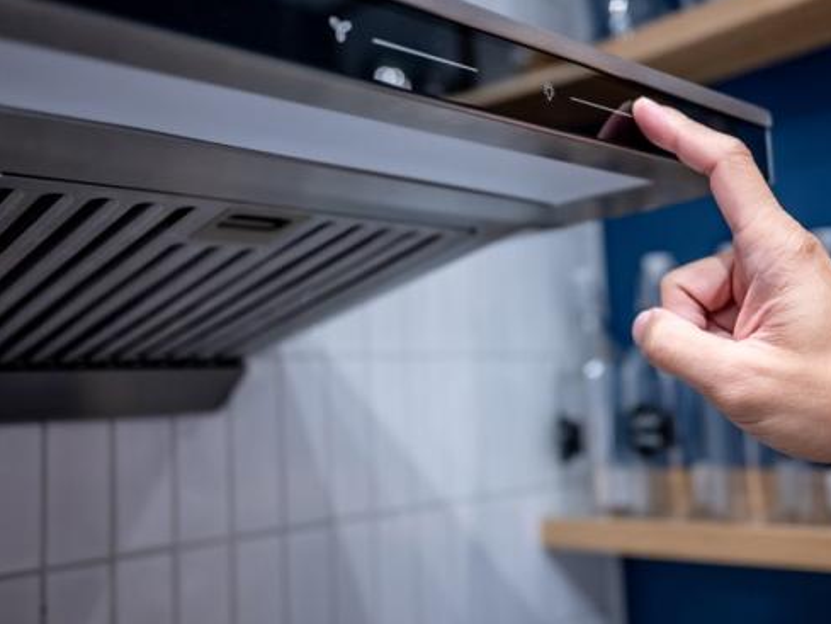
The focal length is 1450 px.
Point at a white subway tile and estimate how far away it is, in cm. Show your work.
Location: (257, 448)
Endpoints: (255, 529), (257, 357)
Size in the image = sqrt((257 - 255)^2 + (529 - 357)^2) = 172 px
True size ≈ 19.0 cm
Depth = focal length * true size / size in the image = 1450 * 19.0 / 172 = 160.2 cm
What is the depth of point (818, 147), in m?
1.855
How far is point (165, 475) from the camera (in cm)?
152.6
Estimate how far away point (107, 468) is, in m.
1.483
